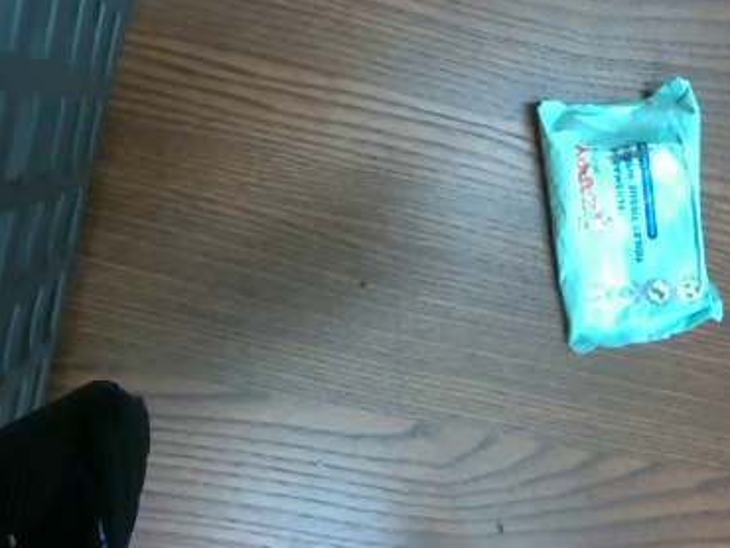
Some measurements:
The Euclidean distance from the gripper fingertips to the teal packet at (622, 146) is 0.24 m.
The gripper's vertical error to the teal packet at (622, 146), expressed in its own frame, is 0.04 m down.
